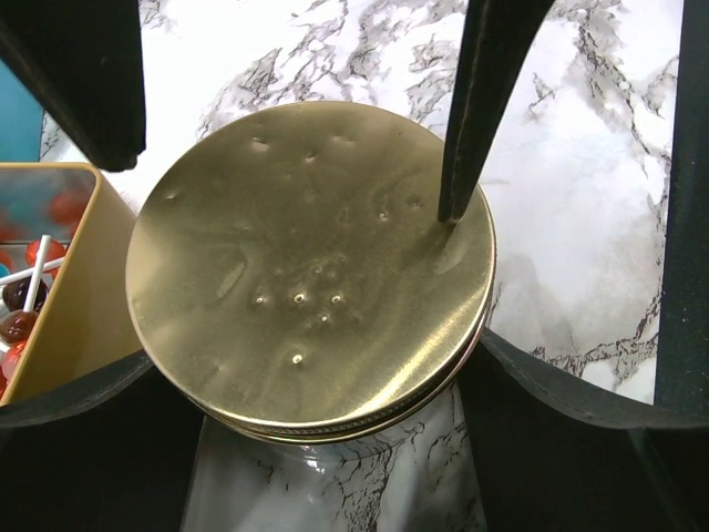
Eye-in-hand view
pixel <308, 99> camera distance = 8.8 in
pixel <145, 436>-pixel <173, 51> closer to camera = pixel <145, 436>
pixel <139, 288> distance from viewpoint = 3.6 in
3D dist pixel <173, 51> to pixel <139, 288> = 8.7 in
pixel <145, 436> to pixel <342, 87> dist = 7.6 in
